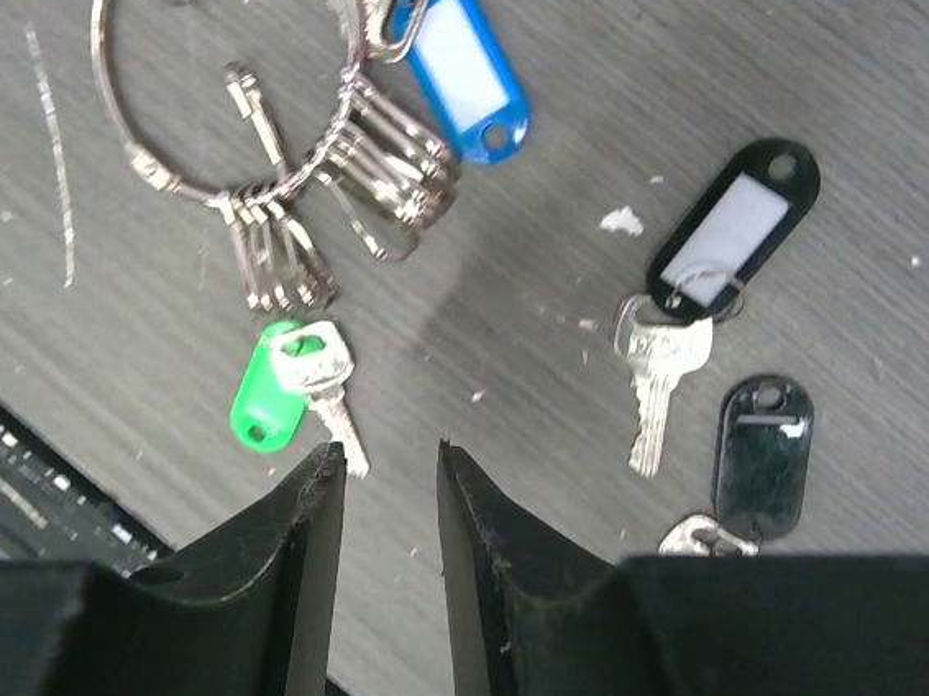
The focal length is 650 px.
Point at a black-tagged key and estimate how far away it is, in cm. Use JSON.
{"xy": [765, 189], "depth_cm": 15.2}
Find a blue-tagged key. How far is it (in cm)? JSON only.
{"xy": [460, 63], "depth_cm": 16.1}
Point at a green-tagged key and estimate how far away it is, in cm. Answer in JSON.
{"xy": [266, 414], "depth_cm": 21.0}
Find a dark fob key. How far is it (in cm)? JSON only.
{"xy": [770, 414], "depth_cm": 17.0}
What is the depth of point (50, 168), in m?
0.206
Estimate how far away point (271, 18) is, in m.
0.173
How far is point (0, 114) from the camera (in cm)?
20.4
